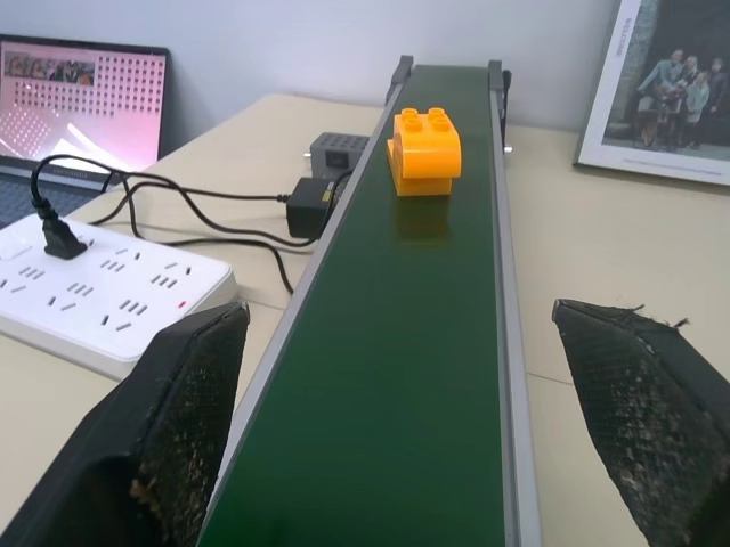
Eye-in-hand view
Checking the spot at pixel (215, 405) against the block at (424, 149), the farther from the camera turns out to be the block at (424, 149).
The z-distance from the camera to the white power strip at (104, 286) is 11.0 inches.
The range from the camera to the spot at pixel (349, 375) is 6.5 inches.
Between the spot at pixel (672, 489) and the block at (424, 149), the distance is 8.2 inches.
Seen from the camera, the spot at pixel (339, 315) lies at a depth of 7.5 inches.
